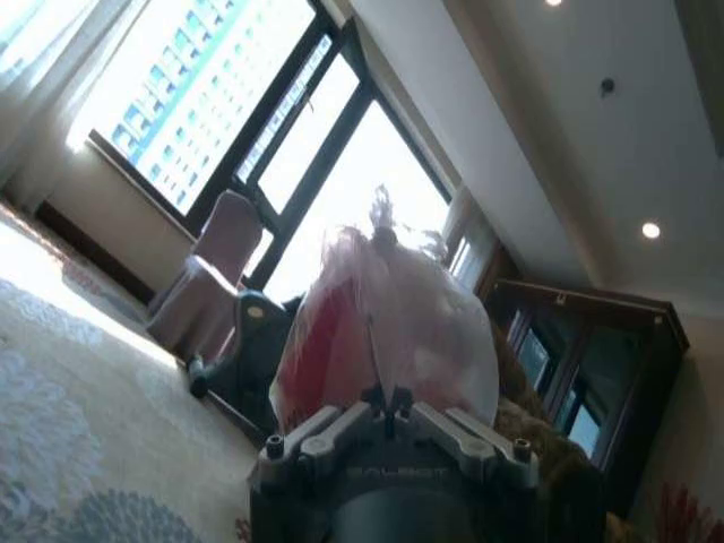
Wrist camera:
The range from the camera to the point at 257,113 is 2.9 m.
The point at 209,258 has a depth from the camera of 2.5 m.
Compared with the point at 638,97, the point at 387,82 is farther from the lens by 1.1 m.
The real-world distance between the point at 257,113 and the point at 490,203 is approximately 2.1 m.
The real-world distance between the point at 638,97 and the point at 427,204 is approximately 1.9 m.
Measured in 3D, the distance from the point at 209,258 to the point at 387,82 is 1.8 m.
